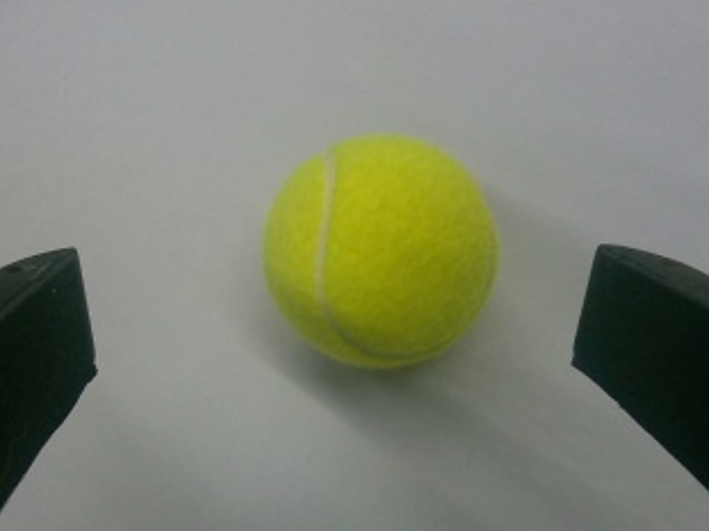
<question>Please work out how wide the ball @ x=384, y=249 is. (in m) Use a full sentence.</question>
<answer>Side to side, the width of the ball @ x=384, y=249 is about 0.060 meters.</answer>
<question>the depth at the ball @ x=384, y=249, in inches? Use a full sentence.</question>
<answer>The ball @ x=384, y=249 is at a depth of 4.4 inches.</answer>
